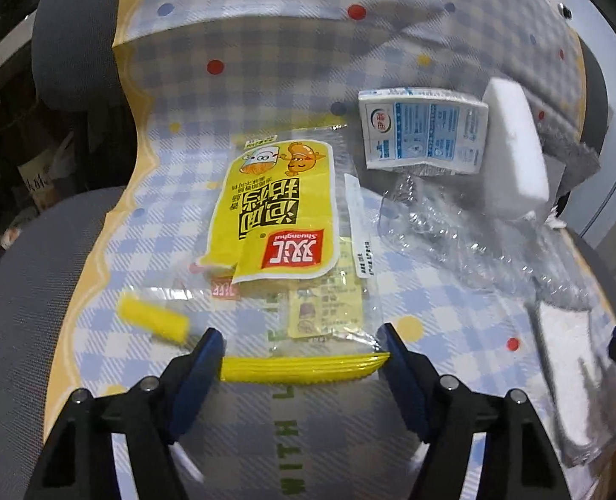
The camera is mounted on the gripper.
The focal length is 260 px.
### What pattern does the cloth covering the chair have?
Checks with scattered dots

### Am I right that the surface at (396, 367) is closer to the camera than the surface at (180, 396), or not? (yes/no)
no

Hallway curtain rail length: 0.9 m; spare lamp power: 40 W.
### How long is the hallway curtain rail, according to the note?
The hallway curtain rail is 0.9 m long.

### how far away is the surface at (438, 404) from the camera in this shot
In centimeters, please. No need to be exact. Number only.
6

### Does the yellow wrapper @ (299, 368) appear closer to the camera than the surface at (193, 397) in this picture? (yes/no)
no

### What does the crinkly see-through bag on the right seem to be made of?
Clear plastic

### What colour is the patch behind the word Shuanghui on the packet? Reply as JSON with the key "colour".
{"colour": "red"}

